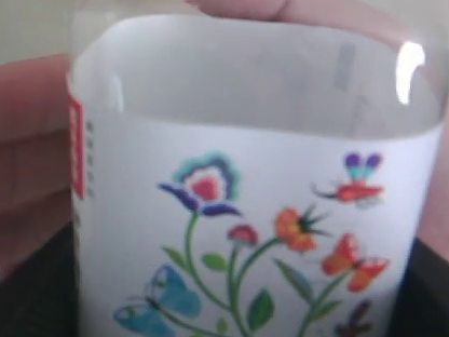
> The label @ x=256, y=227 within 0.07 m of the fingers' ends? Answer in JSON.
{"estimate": true}
